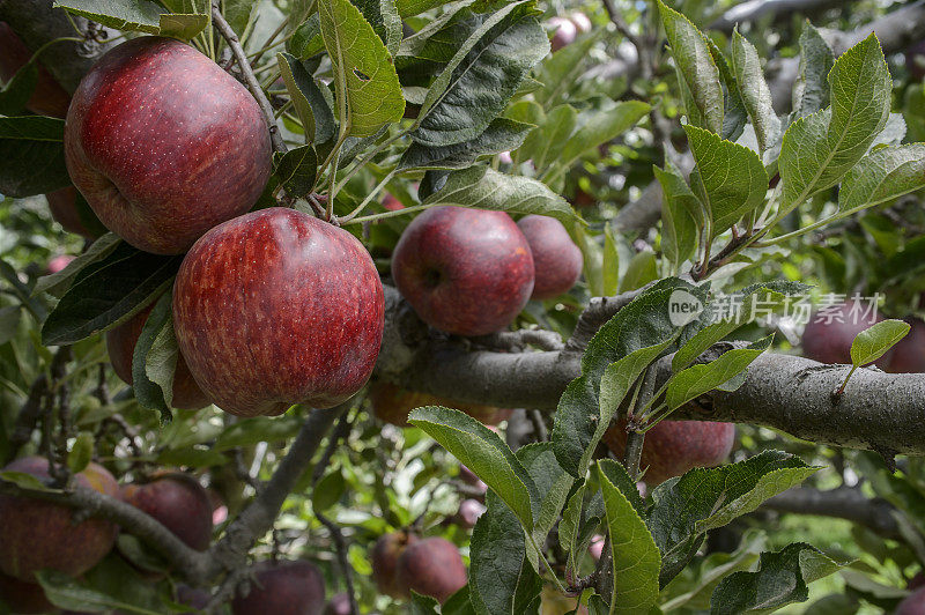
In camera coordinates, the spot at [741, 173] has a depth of 0.42 meters.
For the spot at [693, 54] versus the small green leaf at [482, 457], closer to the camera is the small green leaf at [482, 457].
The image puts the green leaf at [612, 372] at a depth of 0.38 meters.
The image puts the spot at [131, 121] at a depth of 0.41 meters.
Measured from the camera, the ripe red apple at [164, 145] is 0.41 meters away.
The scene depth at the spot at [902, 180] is 0.43 meters.
